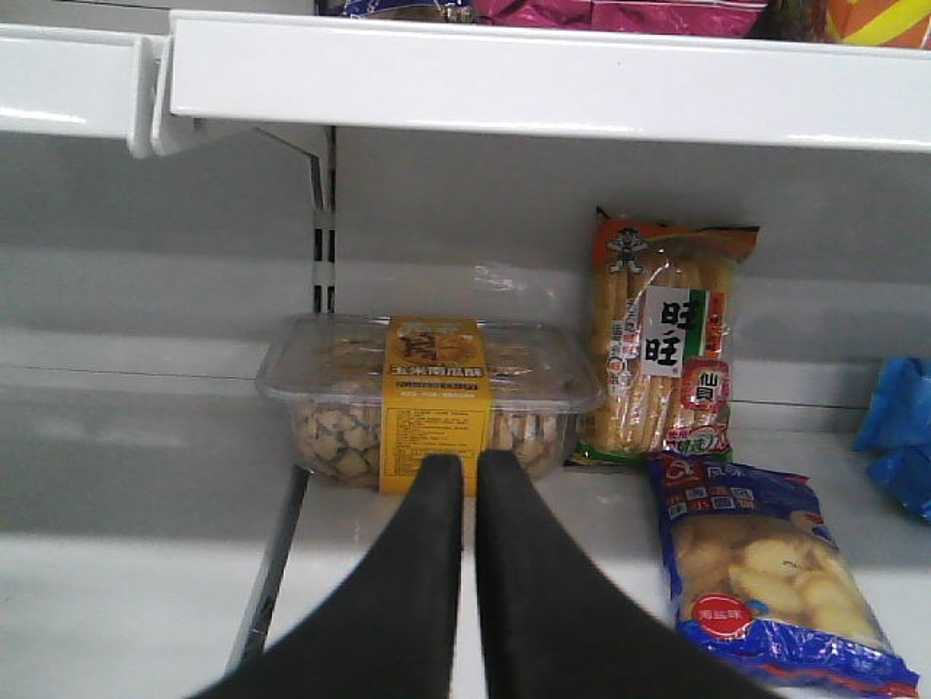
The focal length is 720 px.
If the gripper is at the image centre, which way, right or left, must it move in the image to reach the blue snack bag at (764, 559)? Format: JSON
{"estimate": "right"}
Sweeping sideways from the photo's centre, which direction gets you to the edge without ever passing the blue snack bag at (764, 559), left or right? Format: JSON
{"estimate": "left"}
